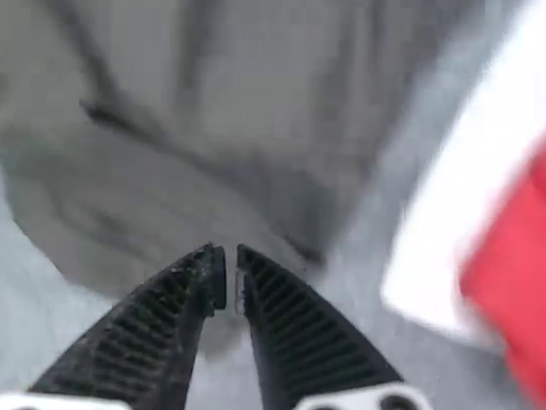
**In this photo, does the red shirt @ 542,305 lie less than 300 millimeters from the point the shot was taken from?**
Yes

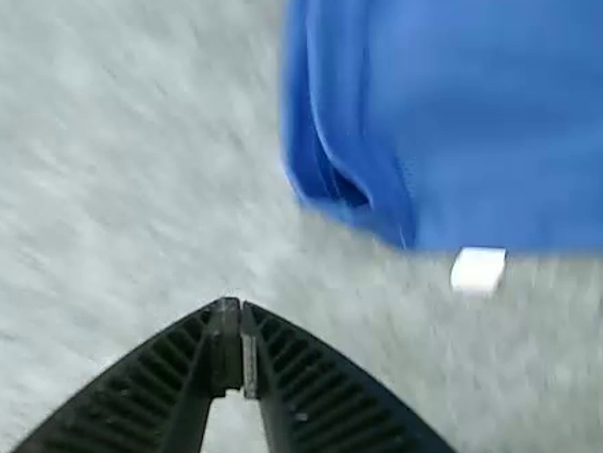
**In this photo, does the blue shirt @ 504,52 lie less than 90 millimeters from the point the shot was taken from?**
No

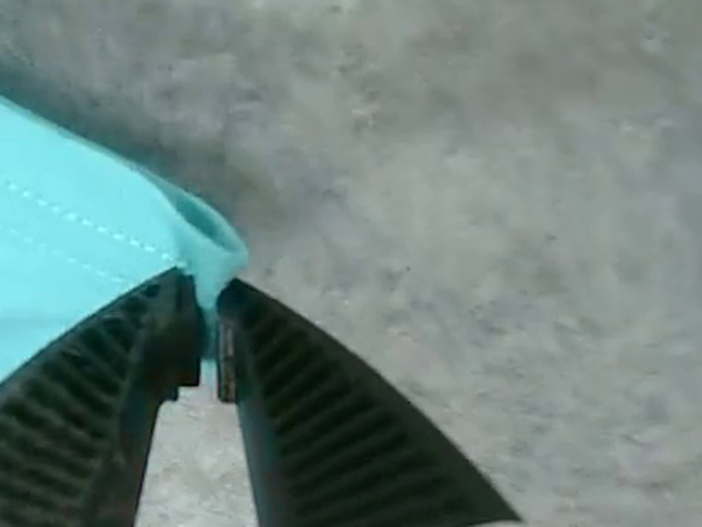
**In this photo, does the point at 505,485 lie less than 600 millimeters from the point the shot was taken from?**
Yes

